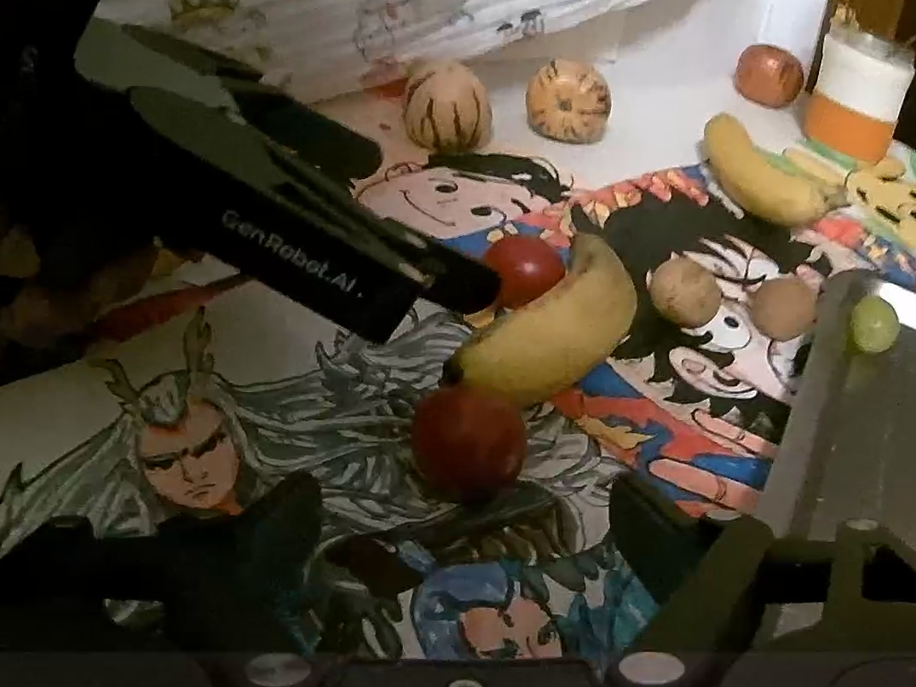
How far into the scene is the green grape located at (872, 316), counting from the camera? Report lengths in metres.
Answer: Approximately 0.238 m.
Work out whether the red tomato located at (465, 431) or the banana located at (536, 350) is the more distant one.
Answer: Probably the banana.
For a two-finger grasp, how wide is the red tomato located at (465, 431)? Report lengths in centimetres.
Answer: It's about 3.0 cm across.
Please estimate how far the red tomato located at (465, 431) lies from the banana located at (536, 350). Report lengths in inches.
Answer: Close to 1.5 in.
